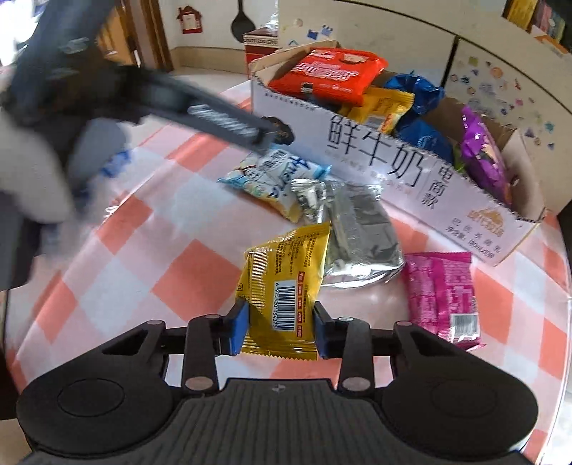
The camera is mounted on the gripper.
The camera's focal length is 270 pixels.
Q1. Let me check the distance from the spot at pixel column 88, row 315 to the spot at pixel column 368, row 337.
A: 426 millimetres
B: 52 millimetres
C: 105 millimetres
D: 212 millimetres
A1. D

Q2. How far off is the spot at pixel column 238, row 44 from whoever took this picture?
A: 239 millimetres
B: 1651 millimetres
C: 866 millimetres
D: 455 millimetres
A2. C

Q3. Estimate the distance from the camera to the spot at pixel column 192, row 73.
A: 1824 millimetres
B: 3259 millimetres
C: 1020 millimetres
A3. C

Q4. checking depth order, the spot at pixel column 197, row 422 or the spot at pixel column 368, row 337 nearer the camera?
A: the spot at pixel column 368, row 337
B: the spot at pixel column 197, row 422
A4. B

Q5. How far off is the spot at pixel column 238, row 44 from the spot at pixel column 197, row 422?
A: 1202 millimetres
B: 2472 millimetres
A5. A

